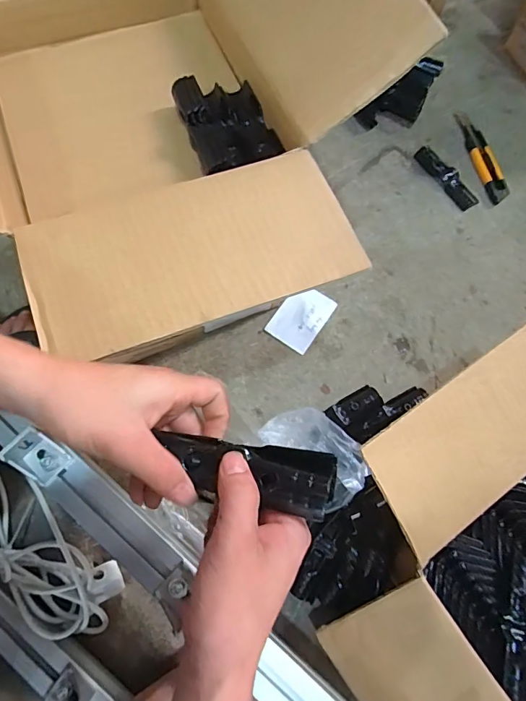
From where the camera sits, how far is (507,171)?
725mm

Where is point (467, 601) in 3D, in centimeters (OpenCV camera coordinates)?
(21.4, 26.2, 45.3)

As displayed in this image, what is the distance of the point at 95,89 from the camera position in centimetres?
49.9

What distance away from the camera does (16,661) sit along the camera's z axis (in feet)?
1.479

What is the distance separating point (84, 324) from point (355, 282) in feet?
1.413

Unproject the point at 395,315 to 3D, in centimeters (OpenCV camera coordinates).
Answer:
(19.9, -5.3, 65.1)

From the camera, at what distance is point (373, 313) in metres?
0.634

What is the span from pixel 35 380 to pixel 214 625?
0.567 feet

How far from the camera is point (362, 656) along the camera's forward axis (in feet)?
1.373

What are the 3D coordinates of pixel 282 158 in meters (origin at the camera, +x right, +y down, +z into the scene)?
(0.017, -0.174, 0.394)

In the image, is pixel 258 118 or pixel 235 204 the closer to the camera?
pixel 235 204

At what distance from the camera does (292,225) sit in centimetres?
36.2

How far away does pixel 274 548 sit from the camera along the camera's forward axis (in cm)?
25.8

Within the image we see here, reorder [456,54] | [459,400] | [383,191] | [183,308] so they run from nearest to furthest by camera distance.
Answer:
[183,308] → [459,400] → [383,191] → [456,54]

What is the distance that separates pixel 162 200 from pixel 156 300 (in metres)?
0.097

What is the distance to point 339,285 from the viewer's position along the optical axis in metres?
0.651

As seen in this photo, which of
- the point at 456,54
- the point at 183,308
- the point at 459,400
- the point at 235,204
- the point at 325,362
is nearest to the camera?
the point at 183,308

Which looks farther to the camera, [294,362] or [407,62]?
[294,362]

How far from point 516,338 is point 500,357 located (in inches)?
1.05

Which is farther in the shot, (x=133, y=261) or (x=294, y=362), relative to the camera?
(x=294, y=362)

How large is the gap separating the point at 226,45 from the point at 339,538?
62.5 cm

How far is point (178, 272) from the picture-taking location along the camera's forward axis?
337mm

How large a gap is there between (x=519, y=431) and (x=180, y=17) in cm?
62.0
